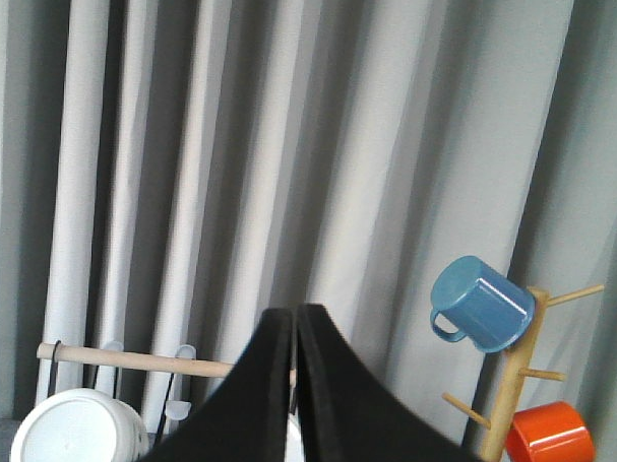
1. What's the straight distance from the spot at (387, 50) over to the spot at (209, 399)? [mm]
502 millimeters
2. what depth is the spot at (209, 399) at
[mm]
77 millimeters
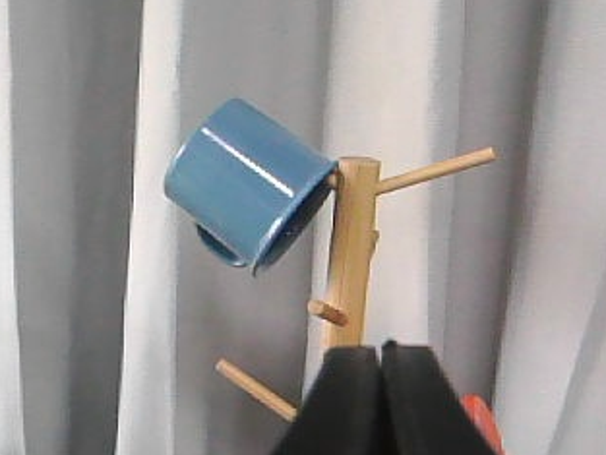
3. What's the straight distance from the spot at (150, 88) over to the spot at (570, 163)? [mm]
274 millimeters
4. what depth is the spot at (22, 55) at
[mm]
667 millimeters
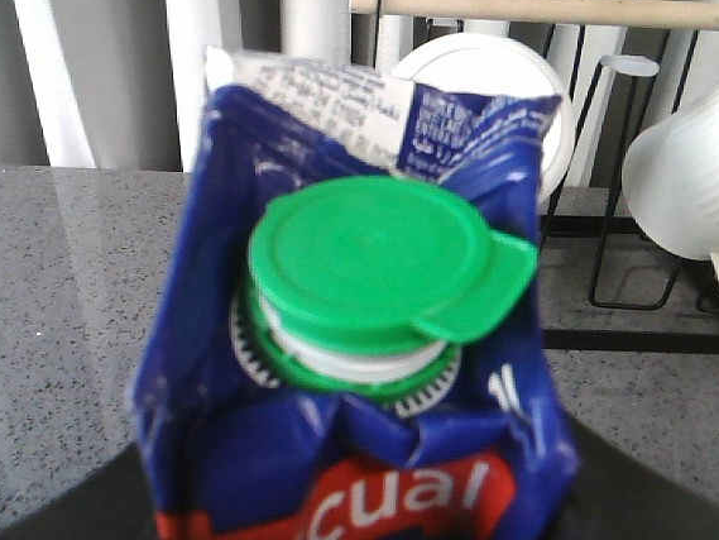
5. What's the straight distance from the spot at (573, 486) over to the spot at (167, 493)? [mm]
44 millimeters
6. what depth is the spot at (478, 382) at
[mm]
76 millimeters
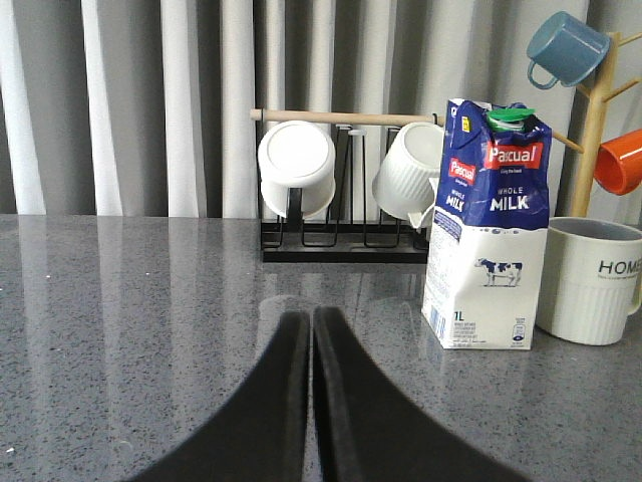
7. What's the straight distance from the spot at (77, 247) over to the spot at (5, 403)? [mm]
316 millimeters
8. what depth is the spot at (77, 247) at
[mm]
612 millimeters
